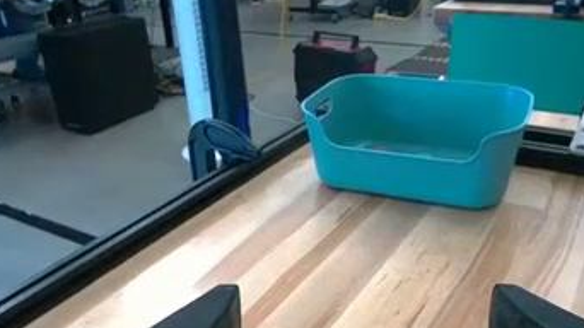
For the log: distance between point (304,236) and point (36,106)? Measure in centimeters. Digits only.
390.9
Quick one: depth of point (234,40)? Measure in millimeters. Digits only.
2169
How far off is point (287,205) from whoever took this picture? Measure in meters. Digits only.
0.521
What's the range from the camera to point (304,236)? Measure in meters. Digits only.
0.468
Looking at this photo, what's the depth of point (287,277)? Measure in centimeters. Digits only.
41.3
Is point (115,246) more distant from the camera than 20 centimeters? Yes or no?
Yes
